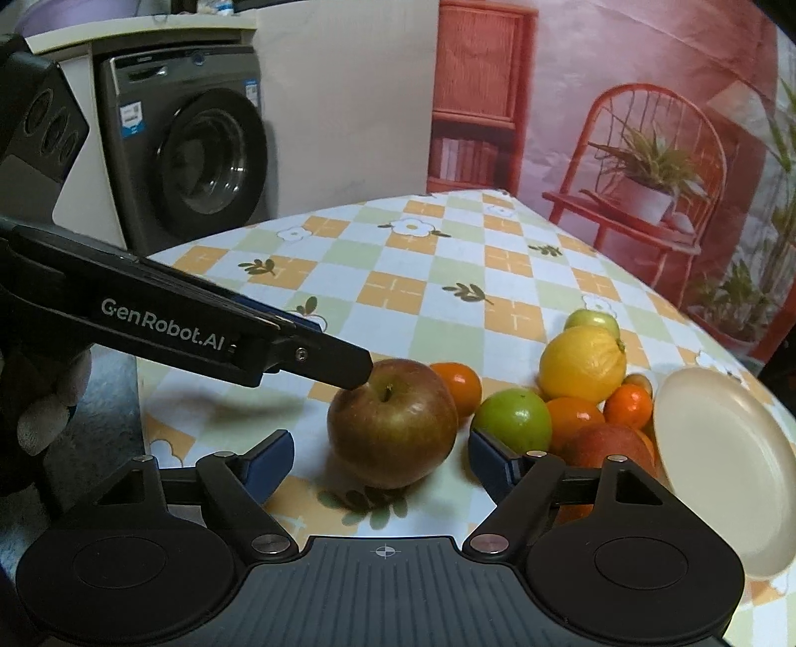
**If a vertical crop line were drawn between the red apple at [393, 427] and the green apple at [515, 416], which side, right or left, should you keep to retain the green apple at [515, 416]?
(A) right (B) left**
A

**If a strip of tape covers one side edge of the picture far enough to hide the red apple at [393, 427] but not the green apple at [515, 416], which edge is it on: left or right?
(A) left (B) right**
A

